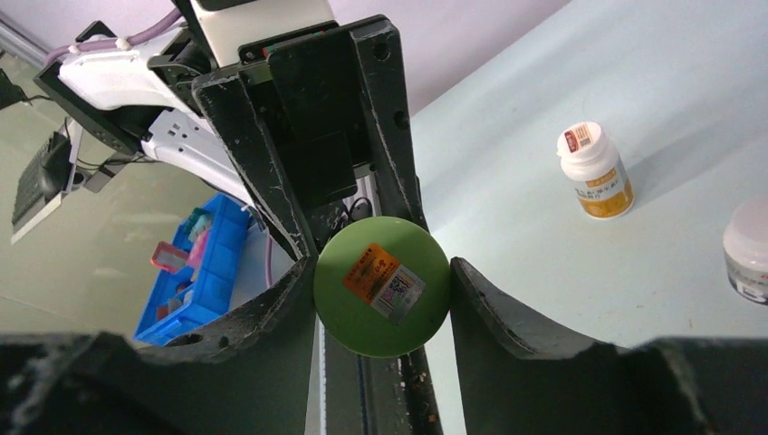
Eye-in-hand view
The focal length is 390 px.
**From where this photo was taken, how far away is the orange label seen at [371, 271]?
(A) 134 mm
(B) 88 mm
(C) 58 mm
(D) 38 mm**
A

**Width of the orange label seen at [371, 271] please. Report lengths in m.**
0.012 m.

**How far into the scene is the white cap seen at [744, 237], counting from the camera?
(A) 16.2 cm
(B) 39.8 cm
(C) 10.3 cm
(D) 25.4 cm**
D

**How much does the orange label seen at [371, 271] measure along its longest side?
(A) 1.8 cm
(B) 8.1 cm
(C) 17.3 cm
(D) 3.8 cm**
A

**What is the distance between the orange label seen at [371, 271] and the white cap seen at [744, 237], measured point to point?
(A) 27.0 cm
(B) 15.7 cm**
A

